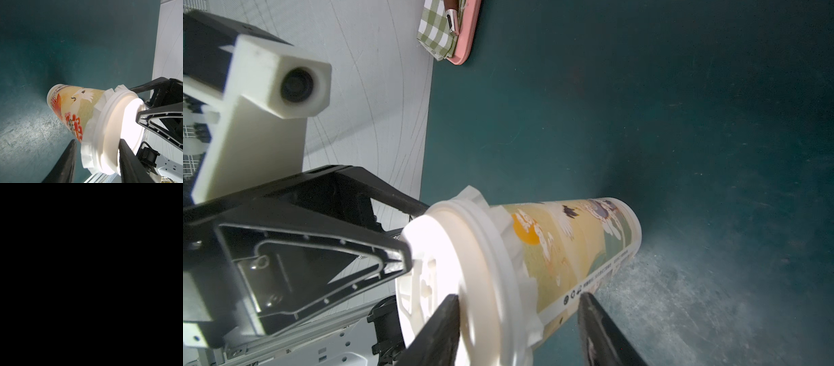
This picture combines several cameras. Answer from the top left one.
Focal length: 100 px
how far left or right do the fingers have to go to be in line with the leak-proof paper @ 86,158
0.4 inches left
